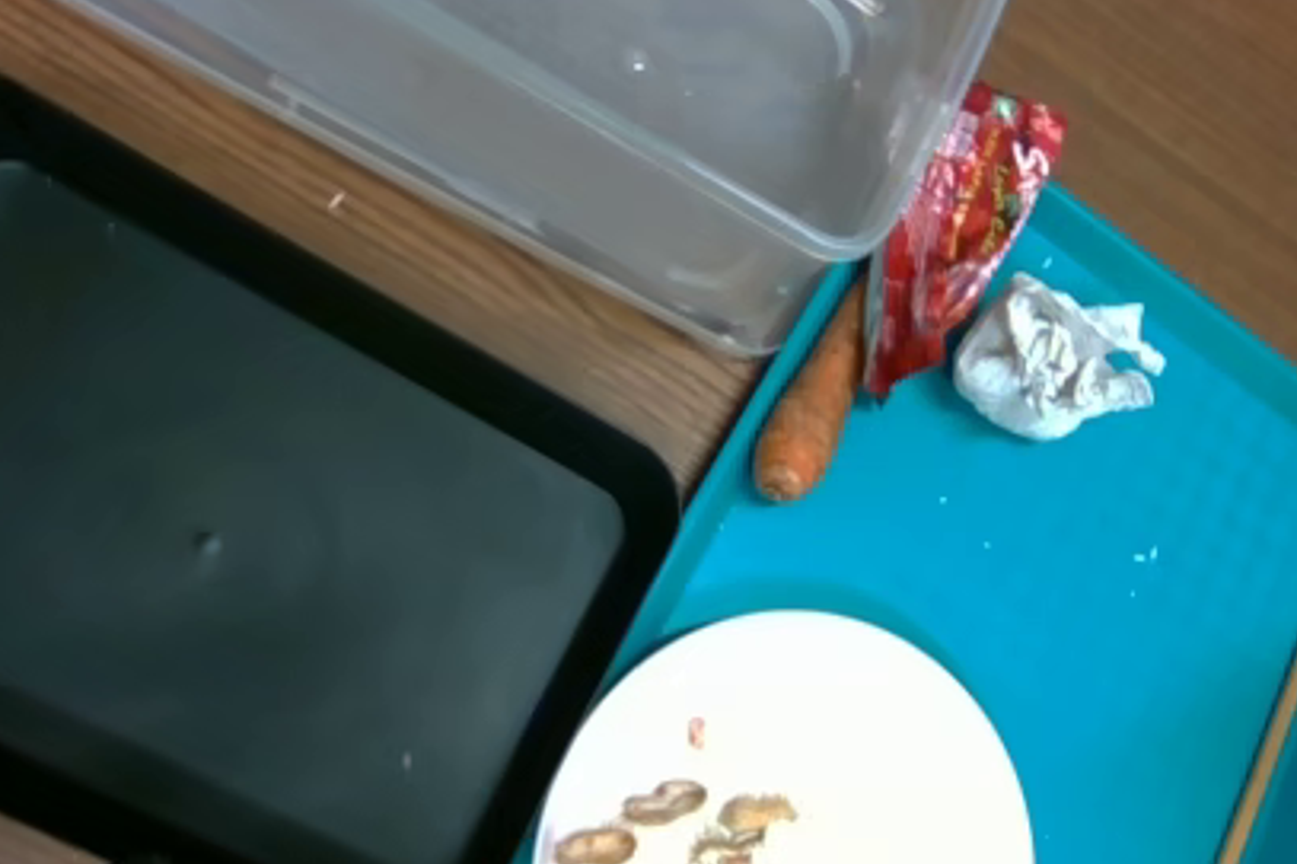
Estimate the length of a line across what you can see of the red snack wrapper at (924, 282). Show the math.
Actual span ≈ 12.8 cm
Edges: (867, 383), (1025, 107)
Span in pixels = √((1025 − 867)² + (383 − 107)²) = 318 px
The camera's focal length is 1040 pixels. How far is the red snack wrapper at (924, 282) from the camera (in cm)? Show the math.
Distance from the camera = focal length × actual span / span in pixels = 1040 × 12.8 / 318 = 41.9 cm
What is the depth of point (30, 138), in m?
0.329
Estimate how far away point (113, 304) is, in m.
0.342
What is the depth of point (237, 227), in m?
0.347
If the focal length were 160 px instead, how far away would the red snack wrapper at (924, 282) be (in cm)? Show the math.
Distance from the camera = focal length × actual span / span in pixels = 160 × 12.8 / 318 = 6.4 cm
